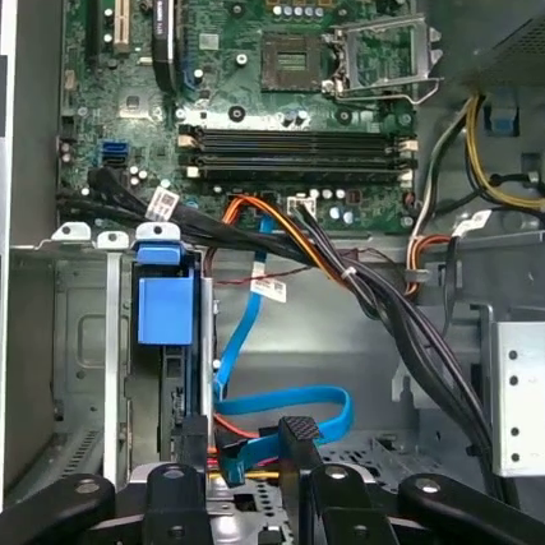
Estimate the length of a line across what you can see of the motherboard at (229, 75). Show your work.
Physical span: about 24.0 cm
Endpoints: (64, 69), (421, 83)
Span in the image = sqrt((421 - 64)^2 + (83 - 69)^2) = 357 px
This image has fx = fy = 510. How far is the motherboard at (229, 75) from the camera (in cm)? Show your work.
Distance = focal length * physical span / span in the image = 510 * 24.0 / 357 = 34.3 cm
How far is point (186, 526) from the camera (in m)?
0.091
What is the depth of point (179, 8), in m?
0.281
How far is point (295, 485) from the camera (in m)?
0.122
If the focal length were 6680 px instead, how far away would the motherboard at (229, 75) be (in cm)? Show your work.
Distance = focal length * physical span / span in the image = 6680 * 24.0 / 357 = 449.1 cm
